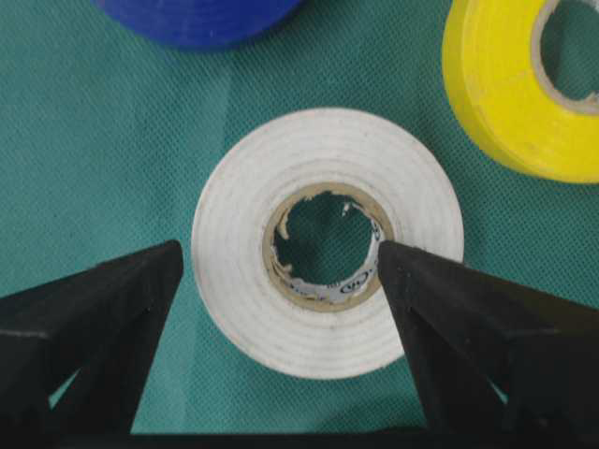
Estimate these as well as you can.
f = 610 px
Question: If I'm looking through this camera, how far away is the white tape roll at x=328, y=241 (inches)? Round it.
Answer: Approx. 7 in

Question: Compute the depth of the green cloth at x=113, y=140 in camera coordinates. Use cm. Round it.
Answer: Approx. 17 cm

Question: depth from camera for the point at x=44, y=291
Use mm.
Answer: Approx. 108 mm

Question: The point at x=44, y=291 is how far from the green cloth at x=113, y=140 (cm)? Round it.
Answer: Approx. 8 cm

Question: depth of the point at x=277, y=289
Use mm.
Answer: Approx. 167 mm

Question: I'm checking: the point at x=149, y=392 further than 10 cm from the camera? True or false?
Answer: True

